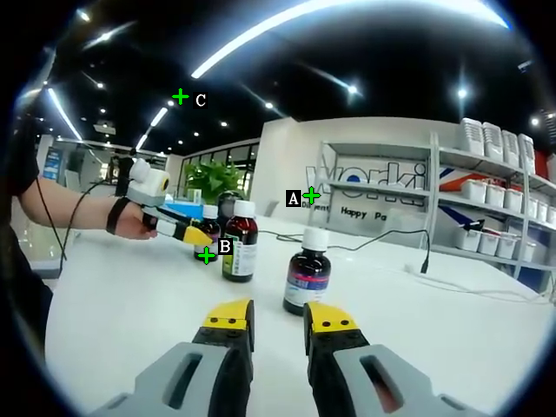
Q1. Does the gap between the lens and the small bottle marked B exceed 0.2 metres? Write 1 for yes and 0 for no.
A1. 1

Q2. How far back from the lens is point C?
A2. It's about 2.68 metres away.

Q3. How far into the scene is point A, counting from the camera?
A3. I'd estimate 3.06 metres.

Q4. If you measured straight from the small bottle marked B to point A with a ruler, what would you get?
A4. About 2.84 metres apart.

